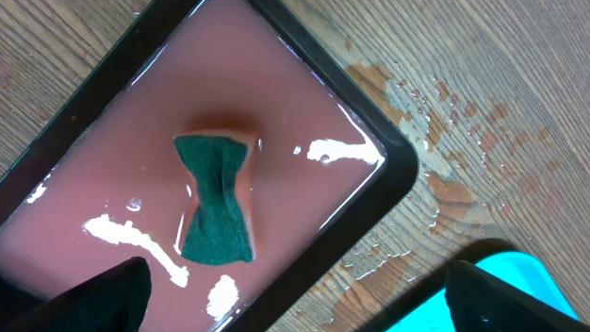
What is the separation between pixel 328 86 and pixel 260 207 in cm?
10.1

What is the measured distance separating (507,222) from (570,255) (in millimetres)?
81

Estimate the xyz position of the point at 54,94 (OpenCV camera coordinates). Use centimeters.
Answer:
(-16.0, -4.7, 20.3)

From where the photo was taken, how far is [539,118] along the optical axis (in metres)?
0.244

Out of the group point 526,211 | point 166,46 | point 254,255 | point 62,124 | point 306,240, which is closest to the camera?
point 62,124

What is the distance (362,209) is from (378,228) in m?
0.039

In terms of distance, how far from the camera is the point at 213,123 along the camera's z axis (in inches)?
8.34

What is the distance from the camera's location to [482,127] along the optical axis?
241mm

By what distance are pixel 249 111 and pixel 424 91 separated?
132 mm

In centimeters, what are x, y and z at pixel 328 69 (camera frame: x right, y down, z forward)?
(2.1, -6.2, 19.6)

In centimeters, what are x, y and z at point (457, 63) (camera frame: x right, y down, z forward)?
(12.2, -7.7, 22.7)

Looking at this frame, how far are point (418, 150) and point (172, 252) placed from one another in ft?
0.675

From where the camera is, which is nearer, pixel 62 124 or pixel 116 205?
pixel 62 124

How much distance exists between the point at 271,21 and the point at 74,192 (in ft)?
0.583

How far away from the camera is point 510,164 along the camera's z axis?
251 mm

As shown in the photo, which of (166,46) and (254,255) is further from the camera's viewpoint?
(254,255)

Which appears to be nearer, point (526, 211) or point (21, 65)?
point (21, 65)

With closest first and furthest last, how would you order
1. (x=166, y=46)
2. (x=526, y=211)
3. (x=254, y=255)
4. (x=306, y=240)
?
(x=166, y=46) → (x=254, y=255) → (x=306, y=240) → (x=526, y=211)

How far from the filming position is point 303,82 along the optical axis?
0.692ft

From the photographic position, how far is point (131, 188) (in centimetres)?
21.6

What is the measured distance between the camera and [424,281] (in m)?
0.269

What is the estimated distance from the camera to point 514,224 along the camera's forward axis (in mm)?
266

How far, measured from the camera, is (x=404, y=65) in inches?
8.78
